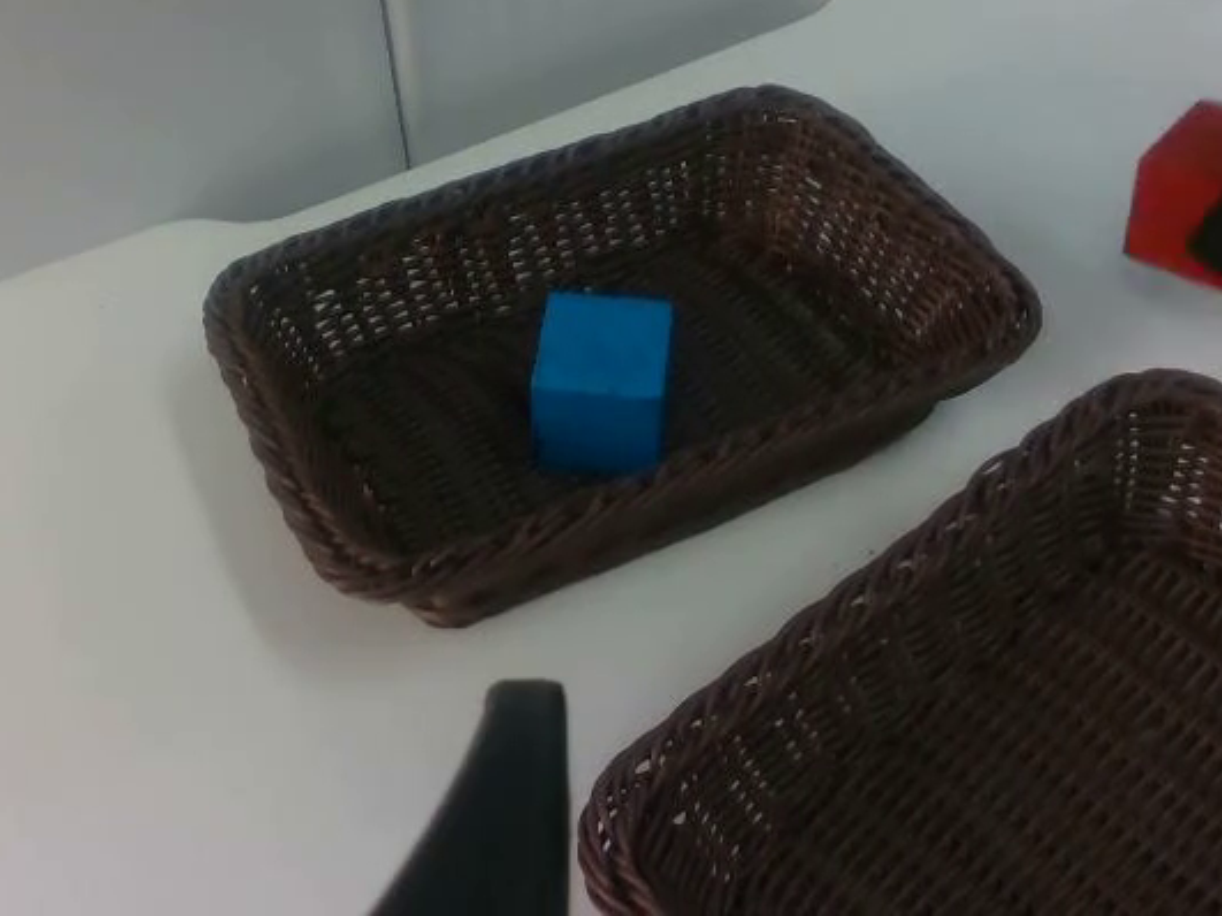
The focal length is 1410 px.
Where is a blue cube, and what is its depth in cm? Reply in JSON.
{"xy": [597, 380], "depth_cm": 52.0}
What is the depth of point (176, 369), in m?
0.64
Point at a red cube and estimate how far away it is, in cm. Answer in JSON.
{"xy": [1177, 192], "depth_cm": 52.8}
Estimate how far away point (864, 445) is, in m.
0.55
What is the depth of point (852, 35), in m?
0.79
